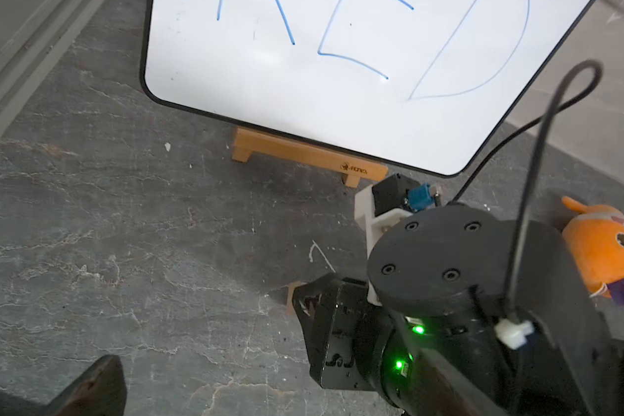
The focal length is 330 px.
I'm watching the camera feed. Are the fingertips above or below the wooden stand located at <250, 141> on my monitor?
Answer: Below.
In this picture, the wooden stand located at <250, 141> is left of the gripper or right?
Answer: Left.
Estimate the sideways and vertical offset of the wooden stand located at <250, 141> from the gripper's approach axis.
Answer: Left 1.8 cm; down 3.2 cm.
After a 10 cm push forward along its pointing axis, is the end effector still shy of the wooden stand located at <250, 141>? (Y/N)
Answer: Y.
